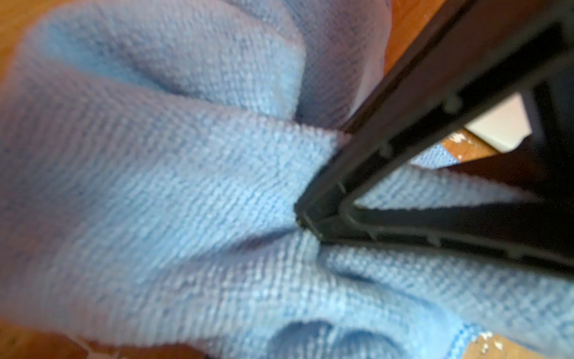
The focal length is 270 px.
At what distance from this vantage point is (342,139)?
0.065 m

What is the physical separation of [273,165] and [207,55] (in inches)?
1.22

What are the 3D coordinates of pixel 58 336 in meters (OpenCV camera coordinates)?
(-0.072, 0.046, 0.086)

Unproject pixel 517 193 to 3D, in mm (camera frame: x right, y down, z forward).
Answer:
(53, 3, 62)

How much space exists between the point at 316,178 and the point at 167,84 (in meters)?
0.043

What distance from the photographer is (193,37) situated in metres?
0.065

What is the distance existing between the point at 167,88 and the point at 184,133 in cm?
1.5

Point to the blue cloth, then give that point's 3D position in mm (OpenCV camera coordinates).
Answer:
(146,178), at (-32, 0, 61)

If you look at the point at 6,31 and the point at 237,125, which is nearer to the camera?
the point at 237,125

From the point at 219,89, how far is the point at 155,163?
23 millimetres

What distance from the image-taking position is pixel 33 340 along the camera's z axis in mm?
85

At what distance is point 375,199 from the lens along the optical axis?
6.5 cm

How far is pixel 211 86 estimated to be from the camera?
0.067m

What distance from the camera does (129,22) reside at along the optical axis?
6.2cm

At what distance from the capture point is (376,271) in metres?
0.070

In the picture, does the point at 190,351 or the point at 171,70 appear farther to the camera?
the point at 190,351

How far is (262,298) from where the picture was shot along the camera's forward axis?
0.062 meters
